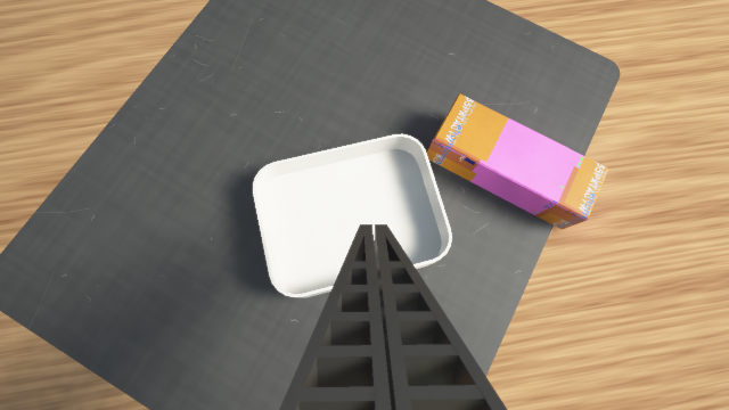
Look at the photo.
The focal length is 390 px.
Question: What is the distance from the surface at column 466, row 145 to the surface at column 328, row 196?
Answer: About 3.3 inches.

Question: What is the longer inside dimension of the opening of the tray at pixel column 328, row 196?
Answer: About 3.8 inches.

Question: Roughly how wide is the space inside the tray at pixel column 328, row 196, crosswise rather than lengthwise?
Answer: About 2.9 inches.

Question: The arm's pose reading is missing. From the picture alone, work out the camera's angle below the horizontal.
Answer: About 75°.

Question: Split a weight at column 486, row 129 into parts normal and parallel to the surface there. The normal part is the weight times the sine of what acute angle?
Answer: About 90°.

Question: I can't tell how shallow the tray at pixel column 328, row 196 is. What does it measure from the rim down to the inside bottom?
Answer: About 0.7 inches.

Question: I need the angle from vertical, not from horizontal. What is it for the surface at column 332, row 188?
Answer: About 90°.

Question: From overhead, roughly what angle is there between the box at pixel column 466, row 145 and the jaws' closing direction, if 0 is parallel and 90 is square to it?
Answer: About 30°.

